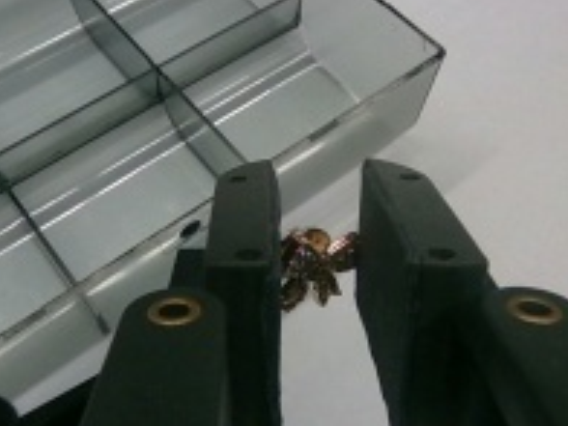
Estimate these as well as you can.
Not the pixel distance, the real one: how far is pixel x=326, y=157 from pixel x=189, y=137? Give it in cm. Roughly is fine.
They're about 5 cm apart.

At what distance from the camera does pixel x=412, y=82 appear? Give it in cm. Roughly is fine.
18 cm, roughly.

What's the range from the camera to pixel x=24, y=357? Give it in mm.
It's 156 mm away.

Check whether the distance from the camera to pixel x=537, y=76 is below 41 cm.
yes

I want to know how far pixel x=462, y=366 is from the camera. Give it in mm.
It's 83 mm away.

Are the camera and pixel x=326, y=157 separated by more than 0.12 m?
yes

